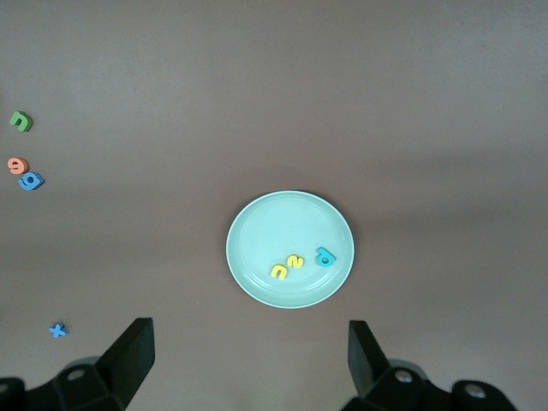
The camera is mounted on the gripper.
* **the green plate seen at (258, 225) depth value:** 52.5cm.
